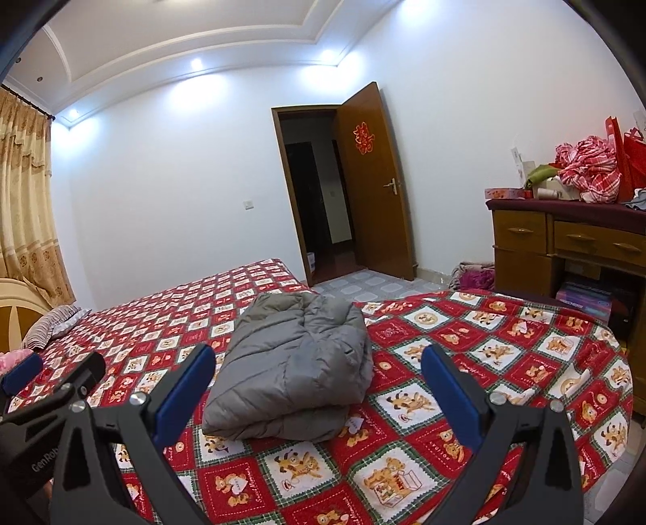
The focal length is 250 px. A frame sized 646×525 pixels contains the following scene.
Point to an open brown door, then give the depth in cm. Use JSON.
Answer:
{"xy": [375, 181], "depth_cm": 235.5}

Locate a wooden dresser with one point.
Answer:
(565, 246)

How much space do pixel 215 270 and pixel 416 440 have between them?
2.43m

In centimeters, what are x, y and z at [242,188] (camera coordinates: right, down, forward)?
(-74.5, -87.7, 231.7)

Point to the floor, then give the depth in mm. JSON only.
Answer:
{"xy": [370, 285], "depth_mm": 2447}

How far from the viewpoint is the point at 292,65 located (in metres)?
2.15

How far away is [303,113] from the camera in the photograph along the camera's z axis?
241.9cm

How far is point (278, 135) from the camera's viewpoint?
91.43 inches

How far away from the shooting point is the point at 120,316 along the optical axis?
1.04 metres

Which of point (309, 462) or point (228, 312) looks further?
point (228, 312)

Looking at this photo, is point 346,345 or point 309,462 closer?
point 309,462

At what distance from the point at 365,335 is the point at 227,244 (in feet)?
7.33

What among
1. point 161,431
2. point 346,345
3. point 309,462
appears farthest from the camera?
point 346,345

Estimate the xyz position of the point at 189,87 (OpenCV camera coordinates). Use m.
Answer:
(-1.376, -2.035, 1.830)

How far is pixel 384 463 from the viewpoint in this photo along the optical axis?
0.670ft

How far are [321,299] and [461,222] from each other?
165.0cm

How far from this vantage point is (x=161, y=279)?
2.17 metres

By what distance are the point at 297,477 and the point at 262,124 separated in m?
2.77

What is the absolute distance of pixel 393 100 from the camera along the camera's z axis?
176.5 centimetres

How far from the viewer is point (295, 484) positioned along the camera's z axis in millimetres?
219
